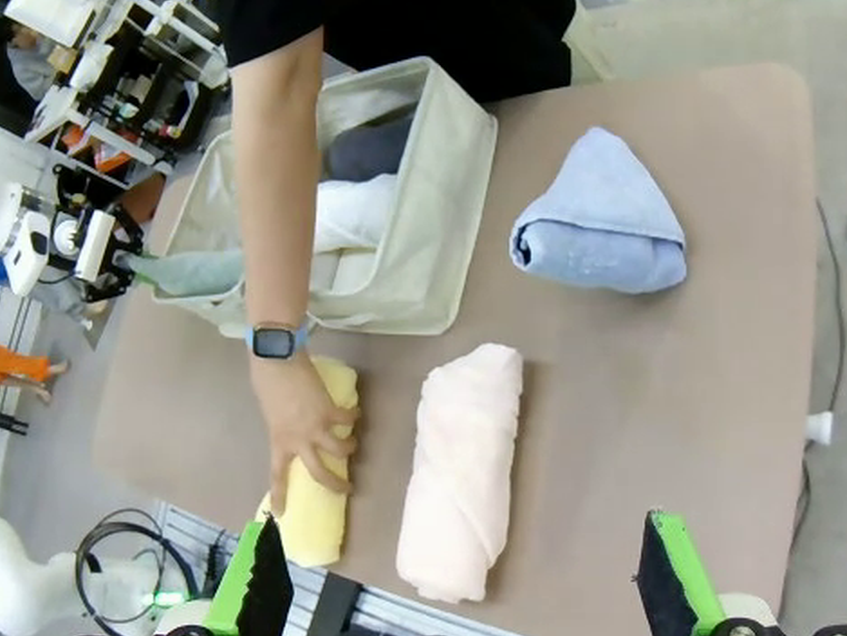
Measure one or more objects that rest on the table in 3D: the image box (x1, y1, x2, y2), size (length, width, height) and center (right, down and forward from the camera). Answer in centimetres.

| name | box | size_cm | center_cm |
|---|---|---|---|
| blue folded towel | [511, 128, 686, 295] | [20.1, 9.6, 18.2] | [16.0, -10.7, 54.6] |
| white rolled towel | [397, 343, 522, 603] | [23.4, 8.8, 7.6] | [4.4, 14.8, 60.4] |

